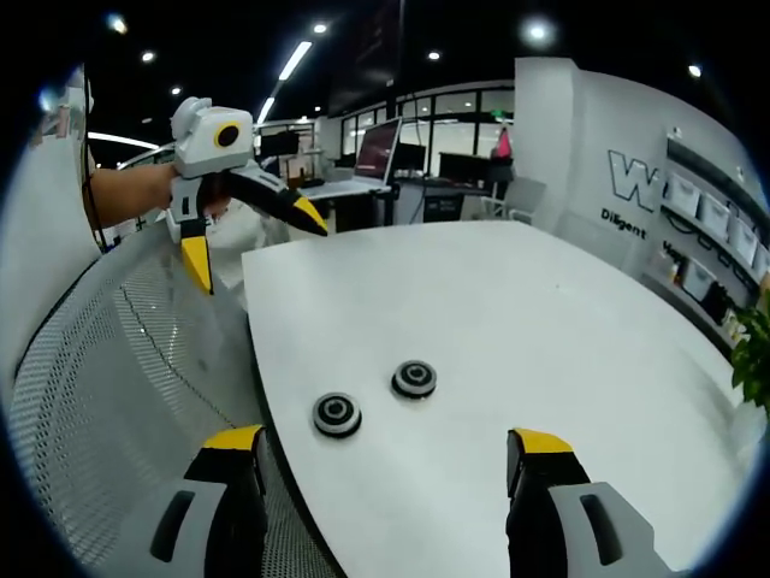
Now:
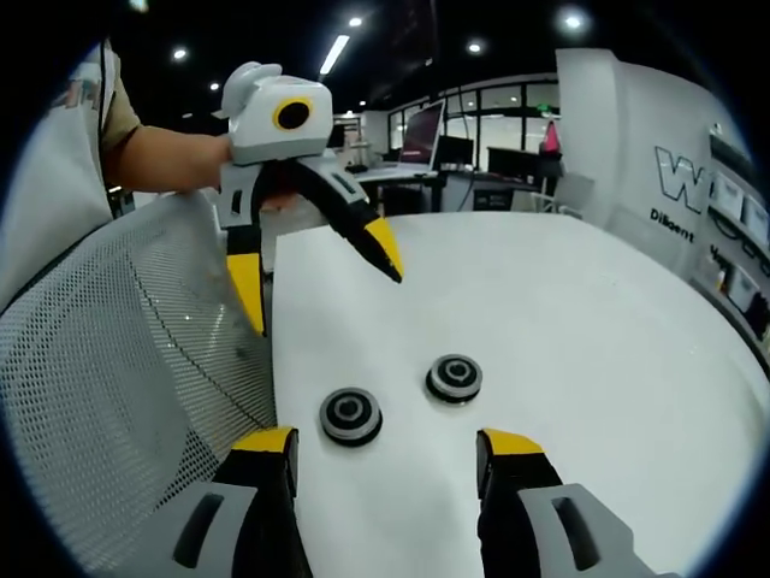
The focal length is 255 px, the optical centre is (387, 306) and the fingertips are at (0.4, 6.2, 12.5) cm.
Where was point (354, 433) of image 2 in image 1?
[341, 427]
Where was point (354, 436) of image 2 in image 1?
[341, 430]
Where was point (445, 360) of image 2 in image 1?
[406, 365]
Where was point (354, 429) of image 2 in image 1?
[341, 424]
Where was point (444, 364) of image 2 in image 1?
[405, 368]
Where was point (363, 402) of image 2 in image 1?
[346, 403]
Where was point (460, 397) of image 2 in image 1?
[420, 394]
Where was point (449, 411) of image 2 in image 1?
[413, 405]
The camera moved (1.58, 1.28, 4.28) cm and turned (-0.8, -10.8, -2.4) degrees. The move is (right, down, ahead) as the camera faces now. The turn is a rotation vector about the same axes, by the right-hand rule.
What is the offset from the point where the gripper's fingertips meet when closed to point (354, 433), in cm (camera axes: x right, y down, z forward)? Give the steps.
In image 1: (341, 427)
Lens distortion: too large to triangulate
Depth ~ 14.8 cm
Right of the camera ~ -2.1 cm
Down from the camera ~ 8.1 cm
Offset = (right, down, depth) - fingertips = (-2.1, 8.1, 14.8) - (0.4, 6.2, 12.5) = (-2.5, 1.9, 2.3) cm
Between the fingers? no
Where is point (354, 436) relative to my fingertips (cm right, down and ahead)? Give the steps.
In image 1: (341, 430)
Lens distortion: too large to triangulate
Depth ~ 14.8 cm
Right of the camera ~ -2.2 cm
Down from the camera ~ 8.4 cm
Offset = (right, down, depth) - fingertips = (-2.2, 8.4, 14.8) - (0.4, 6.2, 12.5) = (-2.6, 2.2, 2.3) cm
Between the fingers? no
